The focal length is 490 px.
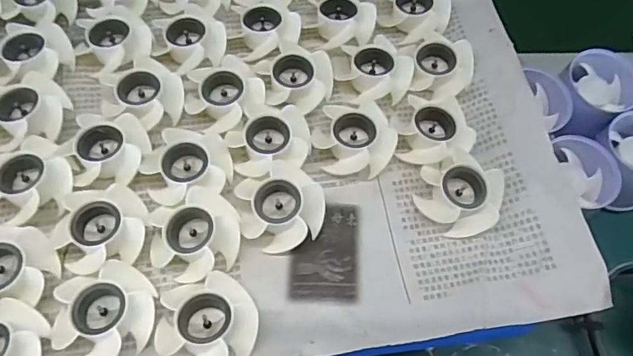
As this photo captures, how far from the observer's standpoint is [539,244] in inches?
9.63

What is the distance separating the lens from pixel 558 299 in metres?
0.229

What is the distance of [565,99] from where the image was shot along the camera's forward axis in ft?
1.095

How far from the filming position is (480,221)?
0.245 metres

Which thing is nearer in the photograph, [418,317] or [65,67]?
[418,317]

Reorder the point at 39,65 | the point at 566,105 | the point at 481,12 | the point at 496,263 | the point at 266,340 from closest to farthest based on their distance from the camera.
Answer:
the point at 266,340, the point at 496,263, the point at 39,65, the point at 481,12, the point at 566,105

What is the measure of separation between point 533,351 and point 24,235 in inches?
11.73

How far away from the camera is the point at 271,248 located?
244mm

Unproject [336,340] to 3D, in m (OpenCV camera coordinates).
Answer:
(0.009, 0.074, 0.222)

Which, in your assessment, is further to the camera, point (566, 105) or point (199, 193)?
point (566, 105)

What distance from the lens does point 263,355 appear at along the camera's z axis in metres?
0.217

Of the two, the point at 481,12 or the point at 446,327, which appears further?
the point at 481,12

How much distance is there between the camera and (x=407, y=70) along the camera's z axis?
11.08 inches

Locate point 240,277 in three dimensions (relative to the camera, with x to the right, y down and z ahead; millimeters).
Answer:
(-37, 49, 239)

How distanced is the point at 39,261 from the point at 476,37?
0.875ft

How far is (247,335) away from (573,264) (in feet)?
0.516

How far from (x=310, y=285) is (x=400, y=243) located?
2.01 inches

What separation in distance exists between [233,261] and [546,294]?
5.88 inches

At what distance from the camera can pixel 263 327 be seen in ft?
0.742

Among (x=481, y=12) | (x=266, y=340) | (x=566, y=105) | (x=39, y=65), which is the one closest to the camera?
(x=266, y=340)

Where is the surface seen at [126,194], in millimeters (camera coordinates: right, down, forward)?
(-94, 8, 242)

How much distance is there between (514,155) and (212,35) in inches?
7.22

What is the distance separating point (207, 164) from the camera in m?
0.246
